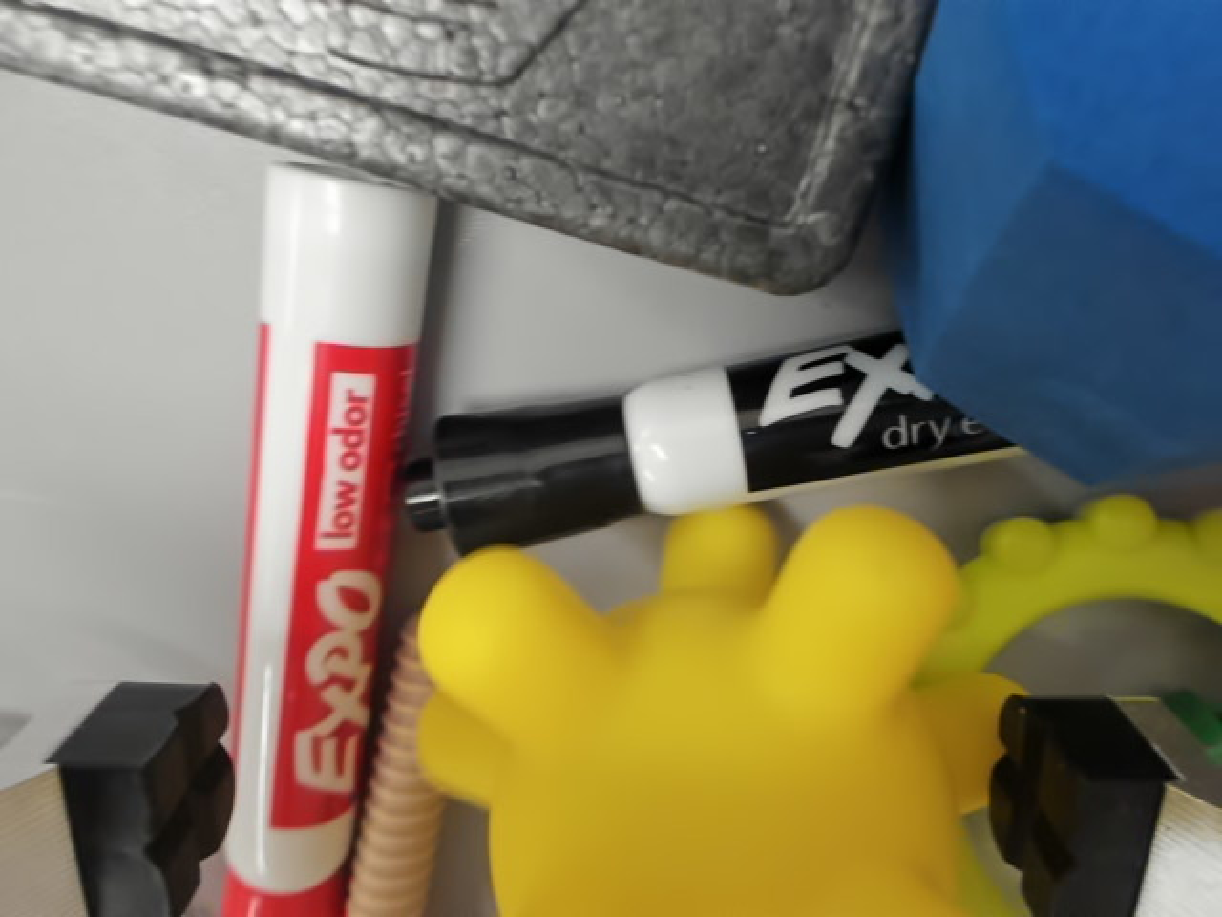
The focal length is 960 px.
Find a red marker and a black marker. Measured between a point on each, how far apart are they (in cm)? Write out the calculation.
Red marker: pixel (346, 237), depth ~ 10.4 cm
Black marker: pixel (707, 438), depth ~ 11.1 cm
Gap in the image plane ~ 4.5 cm
Depth gap = 11.1 - 10.4 = 0.7 cm
Distance = sqrt(gap in the image plane**2 + depth gap**2) = sqrt(4.5**2 + 0.7**2) = 4.6 cm
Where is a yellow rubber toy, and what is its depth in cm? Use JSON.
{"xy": [715, 749], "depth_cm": 8.6}
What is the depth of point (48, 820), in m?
0.088
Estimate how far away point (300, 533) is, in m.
0.114
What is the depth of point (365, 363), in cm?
10.9
